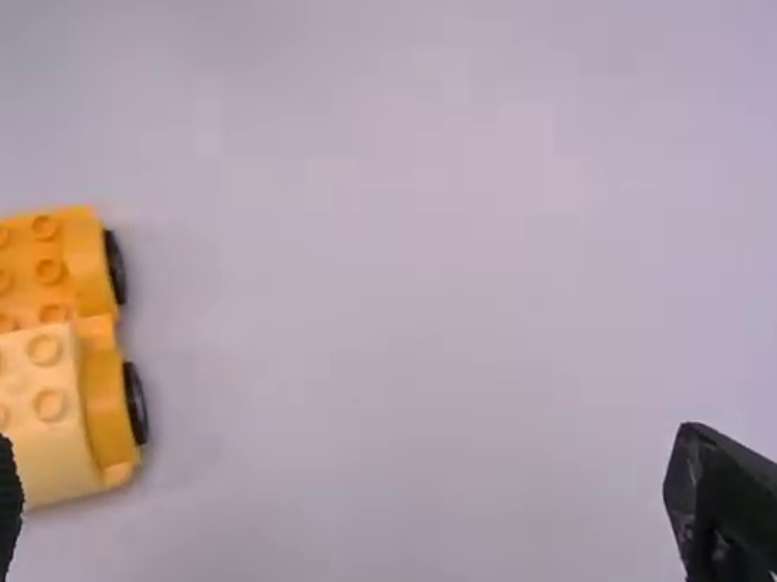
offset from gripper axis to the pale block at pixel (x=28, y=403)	Left 0.086 m; down 0.055 m
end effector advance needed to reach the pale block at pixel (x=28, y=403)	0.076 m
